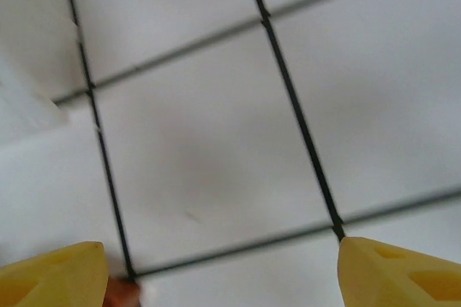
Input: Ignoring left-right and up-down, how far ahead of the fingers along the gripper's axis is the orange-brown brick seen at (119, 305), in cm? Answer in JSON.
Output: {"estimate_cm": 2.9}
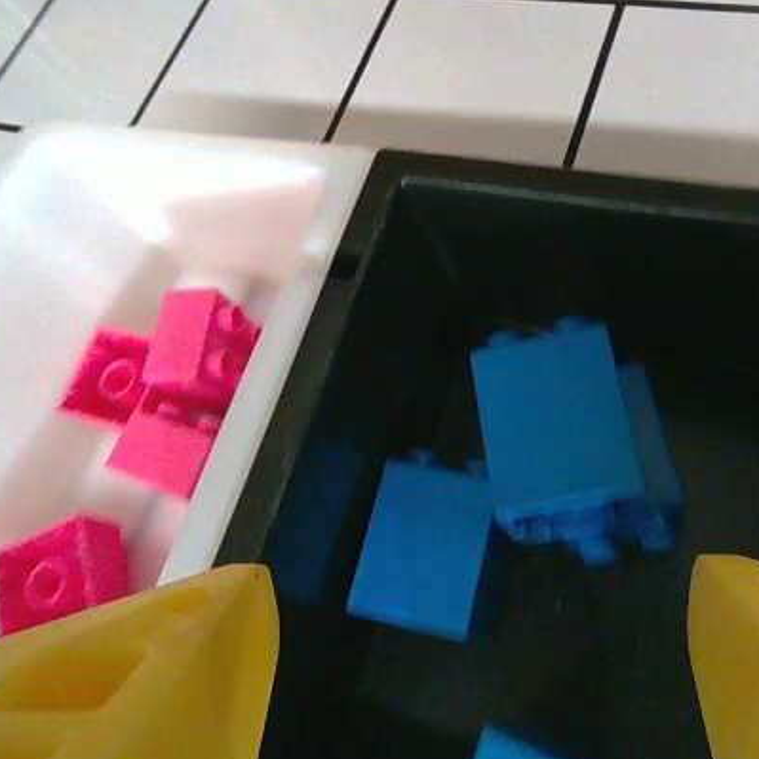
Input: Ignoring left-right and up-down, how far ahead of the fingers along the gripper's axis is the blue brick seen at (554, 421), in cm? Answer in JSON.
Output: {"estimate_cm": 6.8}
